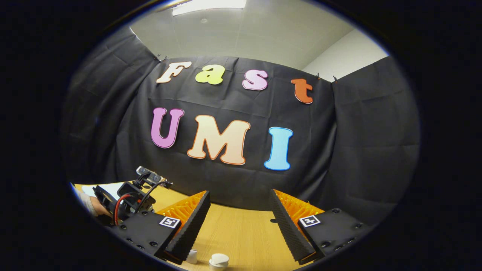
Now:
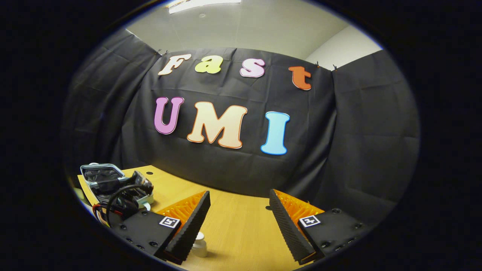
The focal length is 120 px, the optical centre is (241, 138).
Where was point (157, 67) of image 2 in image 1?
[156, 73]
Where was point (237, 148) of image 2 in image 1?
[240, 164]
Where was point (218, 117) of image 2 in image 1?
[220, 132]
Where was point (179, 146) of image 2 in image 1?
[178, 161]
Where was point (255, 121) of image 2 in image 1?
[259, 137]
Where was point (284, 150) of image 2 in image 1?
[287, 166]
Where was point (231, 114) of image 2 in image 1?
[234, 130]
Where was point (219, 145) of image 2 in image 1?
[221, 161]
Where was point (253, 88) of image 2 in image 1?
[256, 101]
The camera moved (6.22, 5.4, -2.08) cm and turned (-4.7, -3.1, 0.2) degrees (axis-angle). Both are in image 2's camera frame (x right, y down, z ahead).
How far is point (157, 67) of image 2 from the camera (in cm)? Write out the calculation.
In image 1: (156, 73)
Lens distortion: too large to triangulate
Estimated depth ≈ 83.6 cm
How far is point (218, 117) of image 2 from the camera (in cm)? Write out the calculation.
In image 1: (220, 132)
Lens distortion: small
Without the rotation = (220, 132) rotated by (4.7, 3.1, -0.2) degrees = (226, 122)
Shift in x = 226 − 218 = 8 px, too small to triangulate
Estimated depth ≈ 79.7 cm
